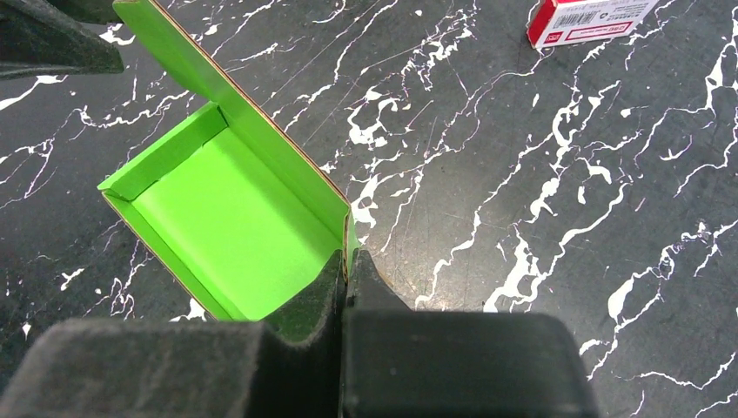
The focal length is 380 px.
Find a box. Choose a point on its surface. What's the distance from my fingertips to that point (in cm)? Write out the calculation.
Where the fingertips would meet: at (349, 257), depth ≈ 14.9 cm
Box: at (570, 21), depth ≈ 23.7 cm
Ahead = object depth - fingertip depth = 23.7 - 14.9 = 8.8 cm
Right of the fingertips ≈ 13.5 cm
Down from the fingertips ≈ -13.9 cm
Total distance = sqrt(ahead^2 + right^2 + down^2) = sqrt(8.8^2 + 13.5^2 + (-13.9)^2) = 21.3 cm
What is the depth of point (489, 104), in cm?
24.9
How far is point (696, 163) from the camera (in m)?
0.238
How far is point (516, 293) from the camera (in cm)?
21.8
